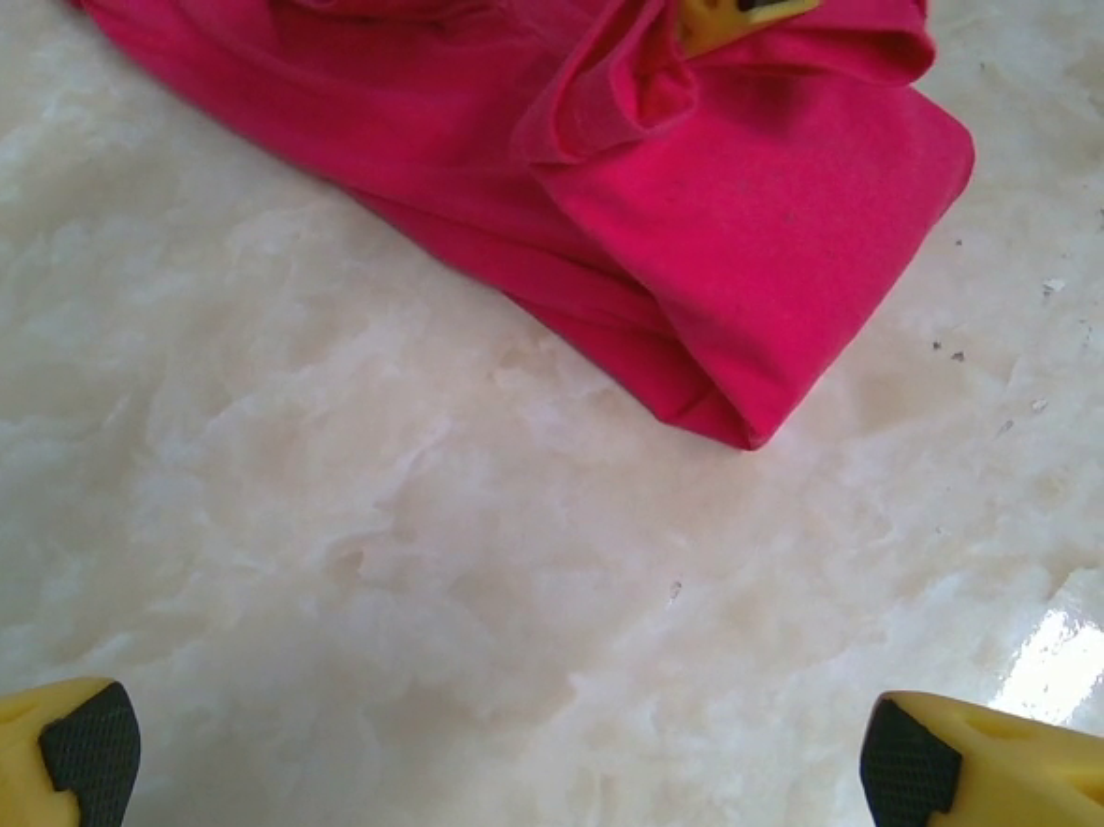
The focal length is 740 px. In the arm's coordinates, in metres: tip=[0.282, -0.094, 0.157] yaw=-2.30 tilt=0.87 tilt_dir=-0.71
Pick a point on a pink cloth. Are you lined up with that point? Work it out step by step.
Pink cloth: at (706, 216)
Going straight down, the gripper lands at: (506, 754)
Error right in the image ≈ 0.059 m
Error up in the image ≈ 0.147 m
Image right, in the arm's axes = (cos(yaw), sin(yaw)) = (cos(-2.30), sin(-2.30)) = (-0.666, -0.746)
Image up, in the arm's axes = (-sin(yaw), cos(yaw)) = (0.746, -0.666)
Move = error right * image right + error up * image up = 0.059 * (-0.666, -0.746) + 0.147 * (0.746, -0.666) = (0.070, -0.142) m
New position = tip + move = (0.282, -0.094) + (0.070, -0.142) = (0.352, -0.236) m
Distance to move = sqrt(0.070^2 + (-0.142)^2) = 0.158 m
Lined up (within 0.02 m)? 0.158 >= 0.02, so no
